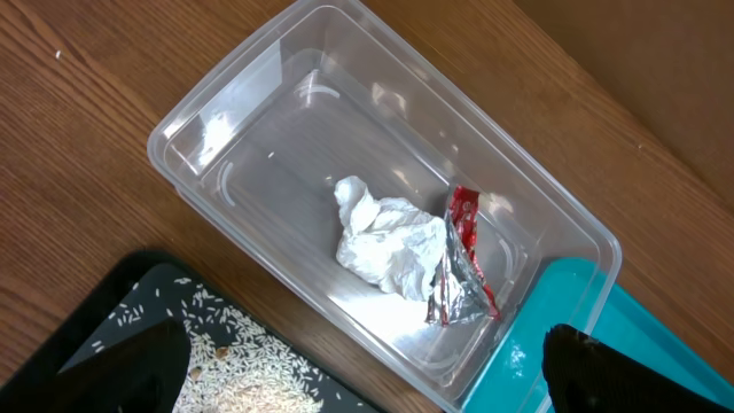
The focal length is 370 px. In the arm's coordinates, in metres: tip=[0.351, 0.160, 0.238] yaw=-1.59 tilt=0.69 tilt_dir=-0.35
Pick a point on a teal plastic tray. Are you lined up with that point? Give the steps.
Teal plastic tray: pixel (627, 330)
Going straight down, the gripper lands at: (295, 297)
Error right in the picture ≈ 0.355 m
Error up in the picture ≈ -0.038 m
Picture right, in the arm's axes = (cos(yaw), sin(yaw)) = (cos(-1.59), sin(-1.59)) = (-0.019, -1.000)
Picture up, in the arm's axes = (-sin(yaw), cos(yaw)) = (1.000, -0.019)
Move = error right × picture right + error up × picture up = 0.355 × (-0.019, -1.000) + (-0.038) × (1.000, -0.019) = (-0.045, -0.354) m
Goal = tip + move = (0.351, 0.160) + (-0.045, -0.354) = (0.306, -0.194) m
Length of the move = √((-0.045)² + (-0.354)²) = 0.357 m
Lined up (within 0.02 m)? 0.357 ≥ 0.02, so no
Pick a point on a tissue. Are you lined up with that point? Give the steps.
Tissue: pixel (393, 236)
Going straight down, the gripper lands at: (295, 297)
Error right in the picture ≈ 0.076 m
Error up in the picture ≈ 0.051 m
Picture right, in the arm's axes = (cos(yaw), sin(yaw)) = (cos(-1.59), sin(-1.59)) = (-0.019, -1.000)
Picture up, in the arm's axes = (-sin(yaw), cos(yaw)) = (1.000, -0.019)
Move = error right × picture right + error up × picture up = 0.076 × (-0.019, -1.000) + 0.051 × (1.000, -0.019) = (0.050, -0.077) m
Goal = tip + move = (0.351, 0.160) + (0.050, -0.077) = (0.401, 0.083) m
Length of the move = √(0.050² + (-0.077)²) = 0.092 m
Lined up (within 0.02 m)? 0.092 ≥ 0.02, so no
